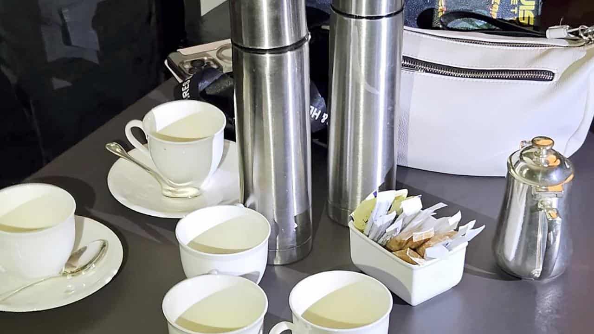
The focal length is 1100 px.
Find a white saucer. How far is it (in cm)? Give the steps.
Position in the image: (162, 205)
Edges: (110, 190), (238, 184)
Span in pixels = √((238 − 110)² + (190 − 184)²) = 128 px
True span ≈ 13.9 cm
Depth = focal length × true span ÷ span in pixels = 1100 × 13.9 ÷ 128 = 119.5 cm
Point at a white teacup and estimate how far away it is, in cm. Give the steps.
Position in the image: (182, 140)
Edges: (132, 120), (222, 157)
Span in pixels = √((222 − 132)² + (157 − 120)²) = 97 px
True span ≈ 10.3 cm
Depth = focal length × true span ÷ span in pixels = 1100 × 10.3 ÷ 97 = 116.8 cm
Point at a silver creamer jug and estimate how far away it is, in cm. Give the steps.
Position in the image: (535, 213)
Edges: (530, 278), (541, 137)
Span in pixels = √((541 − 530)² + (278 − 137)²) = 141 px
True span ≈ 13.4 cm
Depth = focal length × true span ÷ span in pixels = 1100 × 13.4 ÷ 141 = 104.5 cm
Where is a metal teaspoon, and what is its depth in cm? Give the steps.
Position in the image: (159, 179)
Edges: (105, 144), (190, 198)
Span in pixels = √((190 − 105)² + (198 − 144)²) = 101 px
True span ≈ 10.9 cm
Depth = focal length × true span ÷ span in pixels = 1100 × 10.9 ÷ 101 = 118.7 cm
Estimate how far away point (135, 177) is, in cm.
121.2
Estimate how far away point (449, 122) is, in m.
1.193
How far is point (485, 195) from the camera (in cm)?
119.5
